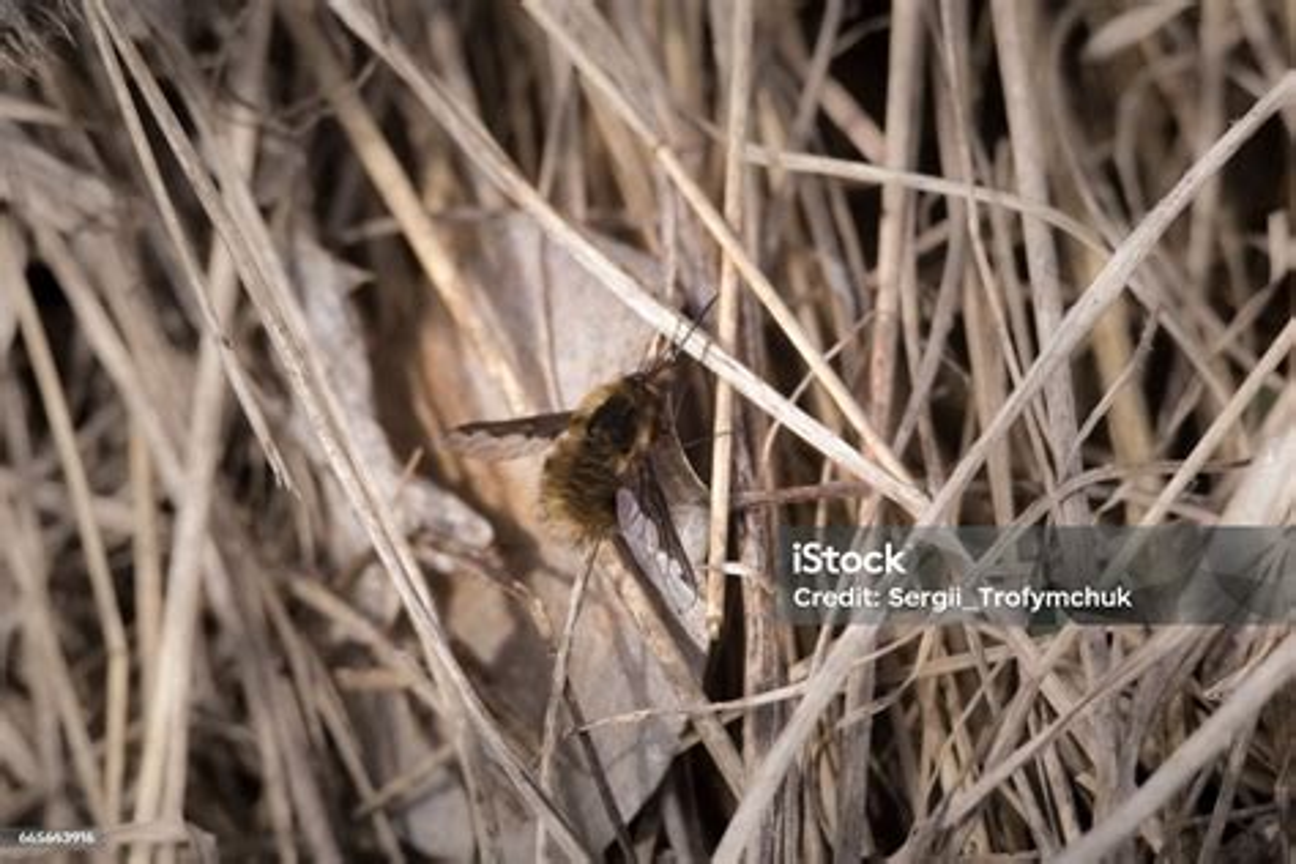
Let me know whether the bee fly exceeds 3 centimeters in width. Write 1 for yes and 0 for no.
0
